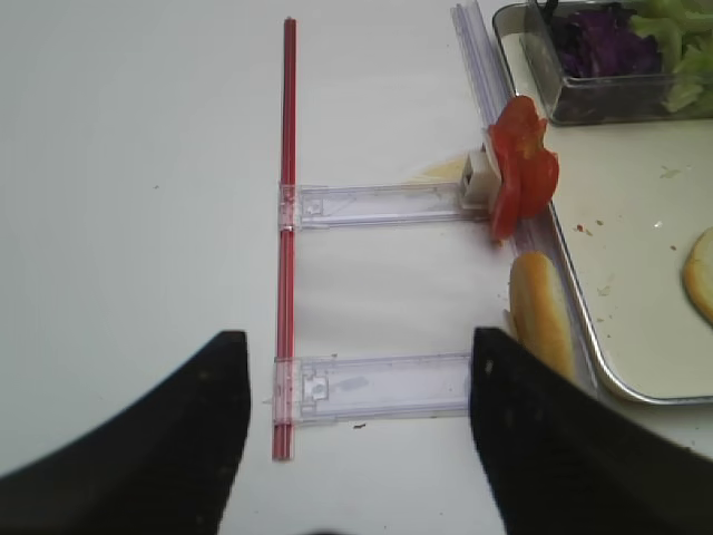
depth from camera for the spot at (371, 235)
1. 13.1 centimetres
2. 27.1 centimetres
3. 39.1 centimetres
4. 18.9 centimetres
Answer: 3
depth from camera for the spot at (387, 457)
1. 30.8 centimetres
2. 15.6 centimetres
Answer: 1
depth from camera for the spot at (626, 507)
1. 5.9 centimetres
2. 19.2 centimetres
3. 34.7 centimetres
4. 10.7 centimetres
Answer: 1
